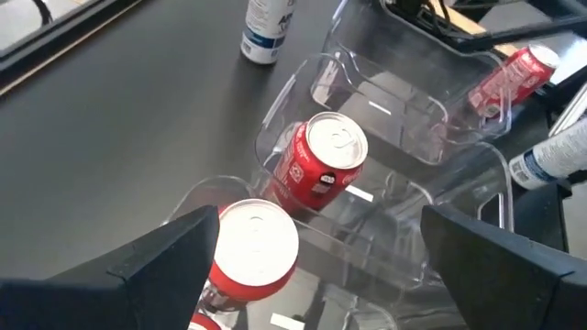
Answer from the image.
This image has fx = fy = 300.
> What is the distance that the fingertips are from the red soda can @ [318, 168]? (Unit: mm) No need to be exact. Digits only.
125
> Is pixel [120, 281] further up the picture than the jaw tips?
no
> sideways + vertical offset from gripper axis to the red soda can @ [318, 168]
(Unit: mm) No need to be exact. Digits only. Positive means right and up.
[7, -24]
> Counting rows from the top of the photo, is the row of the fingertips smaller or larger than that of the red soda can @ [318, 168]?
larger
